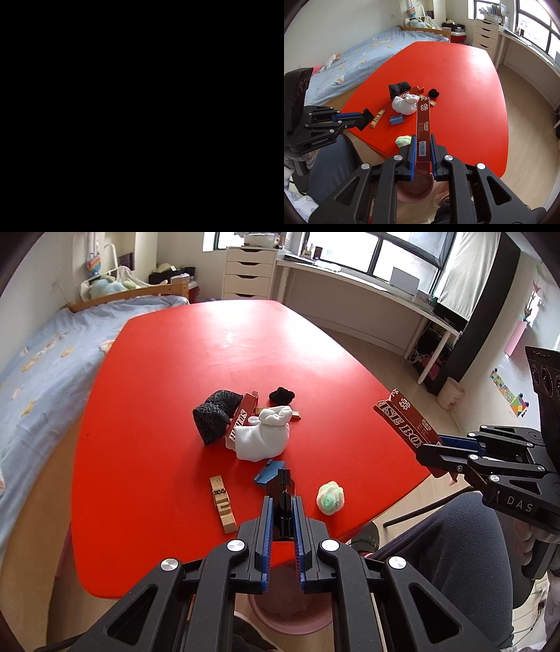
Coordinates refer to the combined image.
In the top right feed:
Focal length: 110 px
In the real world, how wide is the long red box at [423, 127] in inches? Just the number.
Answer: 0.6
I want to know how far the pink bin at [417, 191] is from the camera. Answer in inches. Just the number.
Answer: 18.7
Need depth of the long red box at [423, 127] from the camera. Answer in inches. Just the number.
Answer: 4.6
